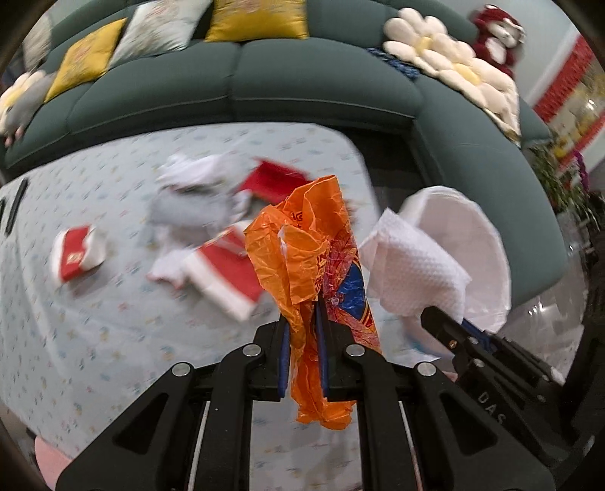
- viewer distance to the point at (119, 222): 25.7 centimeters.
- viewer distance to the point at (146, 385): 18.3 centimeters.
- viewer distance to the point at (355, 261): 14.4 centimeters.
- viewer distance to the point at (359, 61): 67.4 centimeters.
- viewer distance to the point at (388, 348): 24.6 centimeters.
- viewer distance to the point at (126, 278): 23.0 centimeters.
